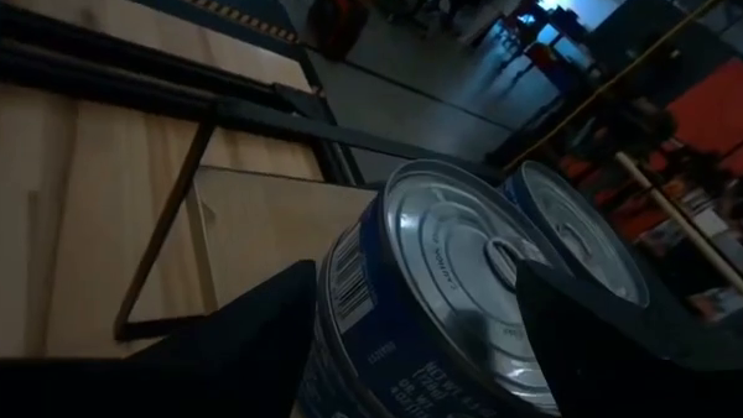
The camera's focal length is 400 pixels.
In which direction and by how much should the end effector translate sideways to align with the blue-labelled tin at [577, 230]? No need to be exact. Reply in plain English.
My estimate is 8 cm to the right.
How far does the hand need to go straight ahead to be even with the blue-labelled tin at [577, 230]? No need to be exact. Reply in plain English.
7 cm or so.
